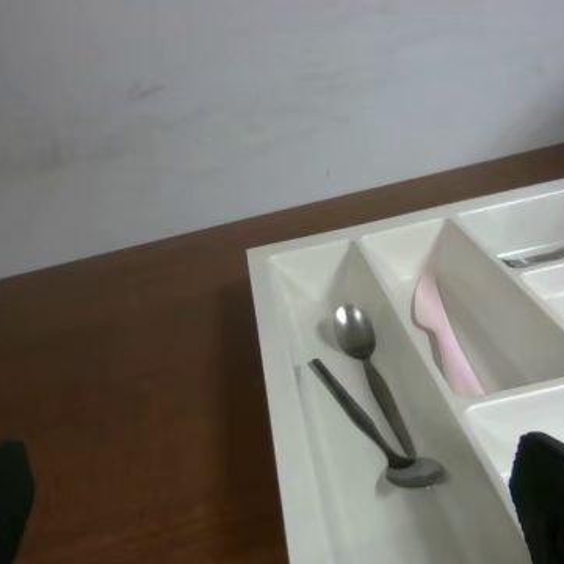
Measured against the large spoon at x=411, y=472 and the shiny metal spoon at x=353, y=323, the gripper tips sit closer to the large spoon.
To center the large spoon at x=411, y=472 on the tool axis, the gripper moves 0.073 m to the right and 0.138 m down.
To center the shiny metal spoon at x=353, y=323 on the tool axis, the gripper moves 0.057 m to the right and 0.120 m down.
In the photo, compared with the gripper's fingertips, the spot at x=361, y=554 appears lower.
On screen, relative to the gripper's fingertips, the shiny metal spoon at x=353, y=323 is higher.
